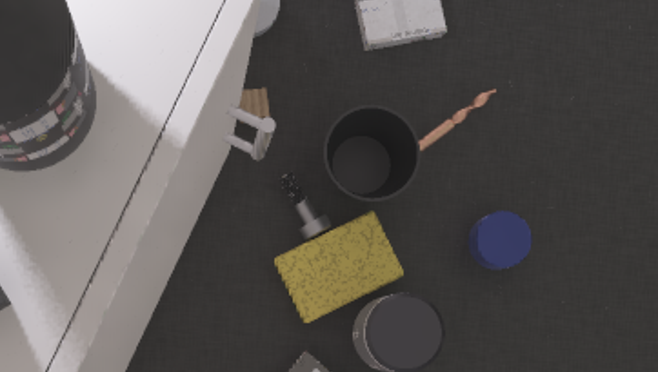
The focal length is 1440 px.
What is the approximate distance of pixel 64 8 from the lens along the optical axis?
579mm

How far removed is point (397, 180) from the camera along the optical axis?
1.39m

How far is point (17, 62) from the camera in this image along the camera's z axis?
21.96 inches

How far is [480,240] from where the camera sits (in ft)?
4.58

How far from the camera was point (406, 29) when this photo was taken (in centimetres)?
142.7

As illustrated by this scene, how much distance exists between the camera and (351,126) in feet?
4.58

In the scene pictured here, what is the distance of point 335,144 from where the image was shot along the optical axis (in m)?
1.41

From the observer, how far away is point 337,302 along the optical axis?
1.39m

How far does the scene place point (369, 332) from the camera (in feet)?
4.29
